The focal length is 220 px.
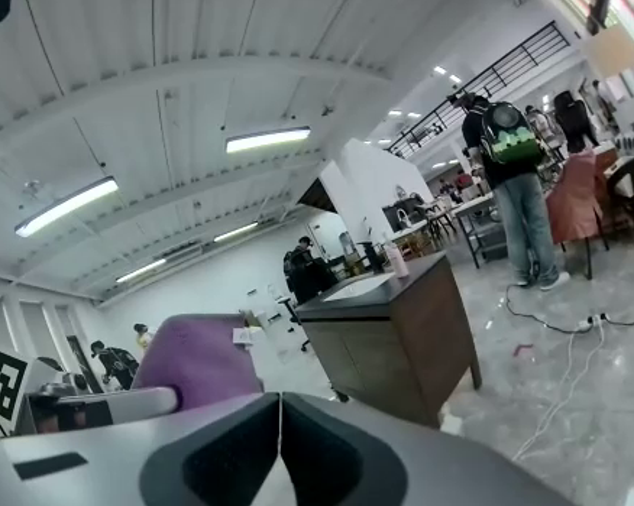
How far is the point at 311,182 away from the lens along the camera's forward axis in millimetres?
5153

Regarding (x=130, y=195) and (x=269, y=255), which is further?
(x=269, y=255)

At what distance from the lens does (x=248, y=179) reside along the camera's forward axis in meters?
4.03

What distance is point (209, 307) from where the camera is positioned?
15.102 ft

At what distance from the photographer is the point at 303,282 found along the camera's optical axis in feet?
8.07

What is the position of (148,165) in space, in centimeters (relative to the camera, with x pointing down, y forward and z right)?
(-115.5, 214.8, -198.5)

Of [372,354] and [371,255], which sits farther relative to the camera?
[371,255]

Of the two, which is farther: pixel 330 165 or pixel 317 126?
pixel 330 165

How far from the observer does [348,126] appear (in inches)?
144.00

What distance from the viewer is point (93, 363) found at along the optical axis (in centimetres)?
273.7

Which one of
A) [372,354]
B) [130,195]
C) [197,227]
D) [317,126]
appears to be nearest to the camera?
[372,354]

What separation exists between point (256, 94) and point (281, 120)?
731 millimetres

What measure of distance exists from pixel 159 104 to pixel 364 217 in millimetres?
4032

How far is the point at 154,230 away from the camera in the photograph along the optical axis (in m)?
3.59

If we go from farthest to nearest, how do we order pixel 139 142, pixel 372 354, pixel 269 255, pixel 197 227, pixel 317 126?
pixel 269 255 → pixel 197 227 → pixel 317 126 → pixel 139 142 → pixel 372 354

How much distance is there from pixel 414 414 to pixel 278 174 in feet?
15.05

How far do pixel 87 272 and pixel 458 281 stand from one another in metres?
6.46

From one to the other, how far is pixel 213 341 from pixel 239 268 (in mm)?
5308

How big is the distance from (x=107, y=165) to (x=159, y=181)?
2.795 ft

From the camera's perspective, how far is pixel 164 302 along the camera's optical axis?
13.882 feet

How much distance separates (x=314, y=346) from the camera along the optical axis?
4.351ft

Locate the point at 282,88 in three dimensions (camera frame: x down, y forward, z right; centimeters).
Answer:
(-198.1, 235.0, -33.6)

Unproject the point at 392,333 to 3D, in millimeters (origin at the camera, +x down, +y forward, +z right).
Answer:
(282, 750, 282)
